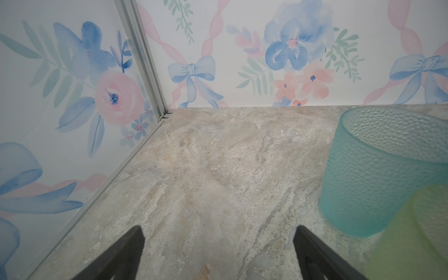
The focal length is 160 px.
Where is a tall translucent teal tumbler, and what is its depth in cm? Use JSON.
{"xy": [369, 184], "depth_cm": 12.7}
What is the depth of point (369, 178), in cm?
12.4
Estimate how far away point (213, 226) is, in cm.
20.0
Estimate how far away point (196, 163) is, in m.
0.293
